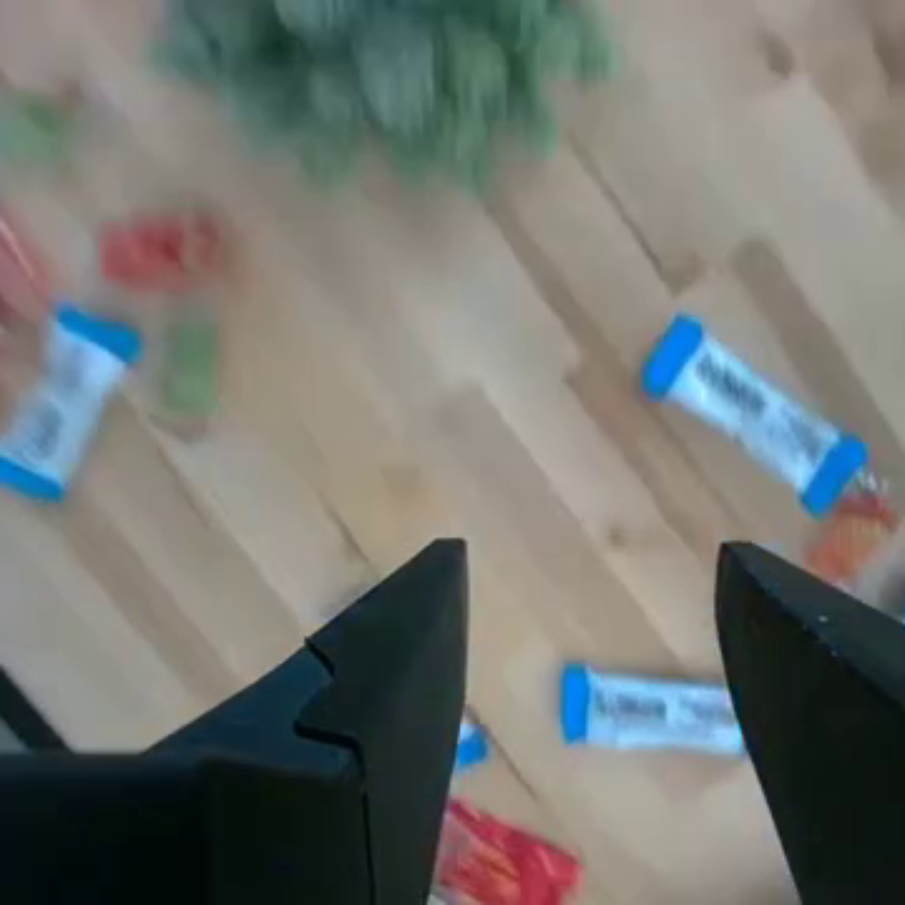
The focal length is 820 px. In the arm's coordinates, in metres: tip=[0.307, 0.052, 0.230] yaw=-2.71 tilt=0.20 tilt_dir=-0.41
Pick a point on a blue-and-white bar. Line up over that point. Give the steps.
Blue-and-white bar: pixel (755, 416)
Going straight down, the gripper lands at: (642, 377)
Gap right in the picture ≈ 0.045 m
Gap up in the picture ≈ -0.014 m
Picture right, in the arm's axes = (cos(yaw), sin(yaw)) = (cos(-2.71), sin(-2.71)) = (-0.908, -0.418)
Picture up, in the arm's axes = (-sin(yaw), cos(yaw)) = (0.418, -0.908)
Move = gap right × picture right + gap up × picture up = 0.045 × (-0.908, -0.418) + (-0.014) × (0.418, -0.908) = (-0.047, -0.006) m
Goal = tip + move = (0.307, 0.052) + (-0.047, -0.006) = (0.260, 0.046) m
Length of the move = √((-0.047)² + (-0.006)²) = 0.047 m
Lined up before moving (within 0.02 m)? 0.047 ≥ 0.02, so no
